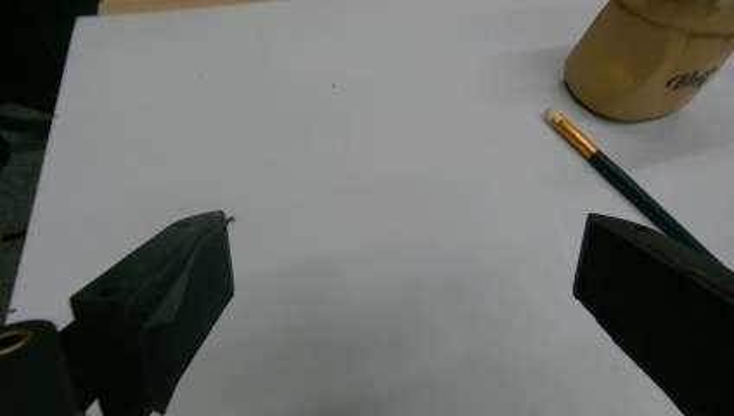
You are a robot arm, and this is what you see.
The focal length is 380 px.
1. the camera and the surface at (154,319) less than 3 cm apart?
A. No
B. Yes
A
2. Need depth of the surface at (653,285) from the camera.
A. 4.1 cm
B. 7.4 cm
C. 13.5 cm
B
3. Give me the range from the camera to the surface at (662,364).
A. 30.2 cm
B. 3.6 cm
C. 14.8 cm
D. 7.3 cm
D
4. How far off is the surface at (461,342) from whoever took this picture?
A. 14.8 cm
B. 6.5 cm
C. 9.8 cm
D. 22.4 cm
A
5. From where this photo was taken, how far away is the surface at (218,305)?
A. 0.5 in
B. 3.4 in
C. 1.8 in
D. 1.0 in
B
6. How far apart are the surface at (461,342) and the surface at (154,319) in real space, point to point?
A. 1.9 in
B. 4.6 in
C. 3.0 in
B
